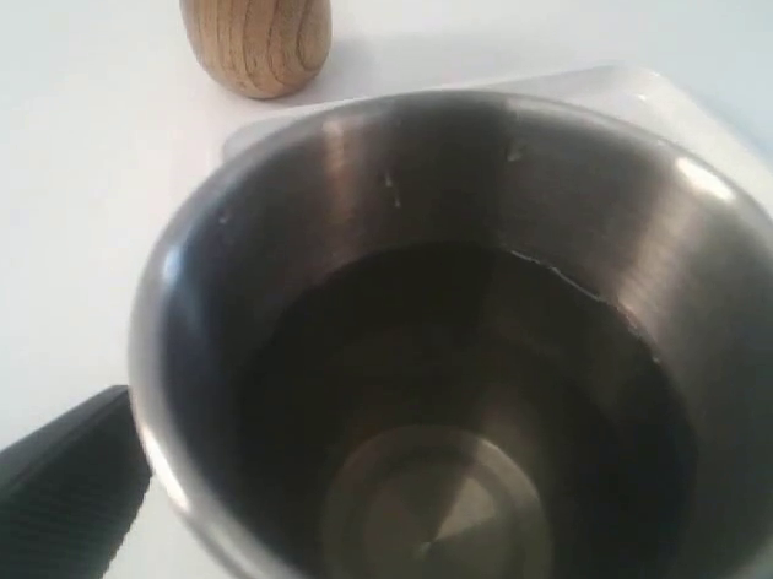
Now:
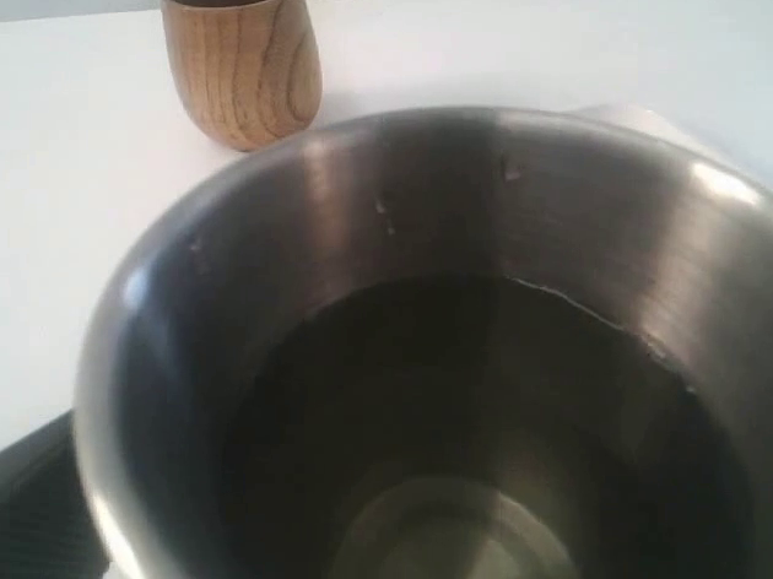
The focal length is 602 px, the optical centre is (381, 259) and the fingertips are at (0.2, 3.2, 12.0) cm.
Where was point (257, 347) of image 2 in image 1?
[270, 308]
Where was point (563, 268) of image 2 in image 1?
[555, 242]
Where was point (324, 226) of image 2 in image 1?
[336, 200]
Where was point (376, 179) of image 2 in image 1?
[386, 156]
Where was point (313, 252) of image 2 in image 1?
[325, 223]
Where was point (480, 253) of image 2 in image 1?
[480, 223]
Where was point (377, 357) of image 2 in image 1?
[378, 313]
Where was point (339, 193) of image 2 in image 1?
[351, 169]
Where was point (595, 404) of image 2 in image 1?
[575, 362]
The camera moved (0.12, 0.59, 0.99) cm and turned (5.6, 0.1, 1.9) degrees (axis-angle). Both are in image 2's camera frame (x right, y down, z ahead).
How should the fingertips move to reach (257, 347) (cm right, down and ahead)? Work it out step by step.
Same point in image 1: (270, 308)
Lens distortion: small
Without the rotation = (270, 308) rotated by (-5.6, -0.1, -1.9) degrees = (270, 372)
Parallax in y = 372 - 347 = 25 px
Pixels from centre = 372 - 259 = 113 px
Depth = (focal length × move down - pixels from centre × move ahead) / parallax = (602 × 0.59 - 113 × 0.99) / 25 = (355.18 - 111.87) / 25 = 243.31 / 25 = 9.7 cm
Right of the camera = (x - centre x) × depth / focal length = (257 - 381) × 9.7 / 602 = -2.0 cm
Down from the camera = (y - centre y) × depth / focal length = (347 - 259) × 9.7 / 602 = 1.4 cm
From the fingertips = (right, down, depth) - fingertips = (-2.0, 1.4, 9.7) - (0.2, 3.2, 12.0) = (-2.2, -1.8, -2.3) cm
Is that point where the fingertips would close? no
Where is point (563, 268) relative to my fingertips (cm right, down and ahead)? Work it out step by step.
Same point in image 1: (555, 242)
Lens distortion: small
Without the rotation = (555, 242) rotated by (-5.6, -0.1, -1.9) degrees = (554, 295)
Parallax in y = 295 - 268 = 27 px
Pixels from centre = 295 - 259 = 36 px
Depth = (focal length × move down - pixels from centre × move ahead) / parallax = (602 × 0.59 - 36 × 0.99) / 27 = (355.18 - 35.64) / 27 = 319.54 / 27 = 11.8 cm
Right of the camera = (x - centre x) × depth / focal length = (563 - 381) × 11.8 / 602 = 3.6 cm
Down from the camera = (y - centre y) × depth / focal length = (268 - 259) × 11.8 / 602 = 0.2 cm
From the fingertips = (right, down, depth) - fingertips = (3.6, 0.2, 11.8) - (0.2, 3.2, 12.0) = (3.4, -3.0, -0.2) cm
Is that point where the fingertips would close? no
